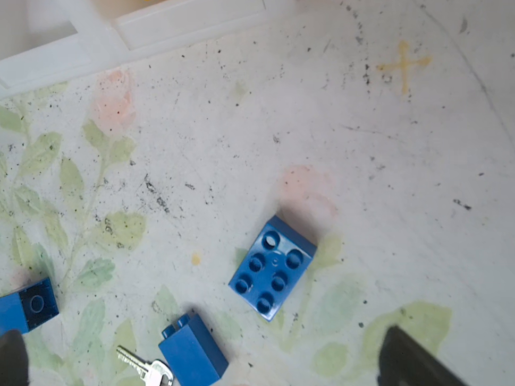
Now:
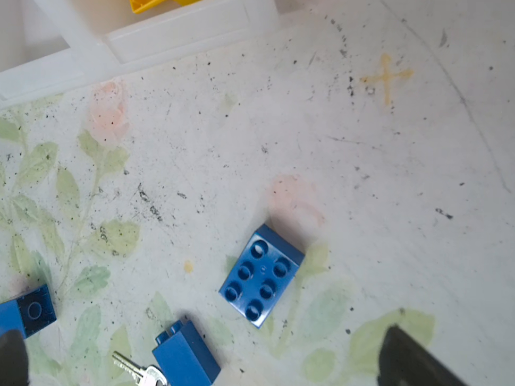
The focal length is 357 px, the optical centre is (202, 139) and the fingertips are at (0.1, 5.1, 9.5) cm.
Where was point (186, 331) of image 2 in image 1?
[194, 325]
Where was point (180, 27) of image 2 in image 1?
[191, 12]
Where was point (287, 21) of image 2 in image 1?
[302, 7]
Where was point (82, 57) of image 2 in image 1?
[90, 43]
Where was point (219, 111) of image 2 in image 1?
[229, 100]
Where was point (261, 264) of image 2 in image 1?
[272, 256]
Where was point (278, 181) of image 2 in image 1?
[290, 172]
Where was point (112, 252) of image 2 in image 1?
[117, 244]
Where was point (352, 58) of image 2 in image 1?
[368, 45]
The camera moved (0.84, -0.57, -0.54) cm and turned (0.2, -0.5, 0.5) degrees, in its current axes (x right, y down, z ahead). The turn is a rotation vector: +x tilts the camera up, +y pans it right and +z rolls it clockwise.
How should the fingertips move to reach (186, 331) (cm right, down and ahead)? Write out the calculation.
Same point in image 1: (194, 325)
Lens distortion: small, but non-square pixels can throw off triangulation
Depth by eye ≈ 25.0 cm
Right of the camera ≈ -1.1 cm
Down from the camera ≈ 12.5 cm
Offset = (right, down, depth) − fingertips = (-1.1, 12.5, 25.0) − (0.1, 5.1, 9.5) = (-1.2, 7.4, 15.5) cm
Between the fingers? no
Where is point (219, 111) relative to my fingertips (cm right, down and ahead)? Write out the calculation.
Same point in image 1: (229, 100)
Lens distortion: small
Corrected for the turn = (229, 100) rotated by (-0.2, 0.5, -0.5) degrees = (232, 101)
Parallax in x = 232 − 219 = 13 px
Pixels from centre = 232 − 202 = 30 px
Depth = (focal length × move right − pixels from centre × move ahead) ÷ parallax = (357 × 0.84 − 30 × (-0.54)) ÷ 13 = (299.88 − (-16.2)) ÷ 13 = 316.08 ÷ 13 = 24.3 cm
Right of the camera = (x − centre x) × depth ÷ focal length = (219 − 202) × 24.3 ÷ 357 = 1.2 cm
Down from the camera = (y − centre y) × depth ÷ focal length = (111 − 139) × 24.3 ÷ 357 = -1.9 cm
Offset = (right, down, depth) − fingertips = (1.2, -1.9, 24.3) − (0.1, 5.1, 9.5) = (1.1, -7.0, 14.8) cm
Between the fingers? no
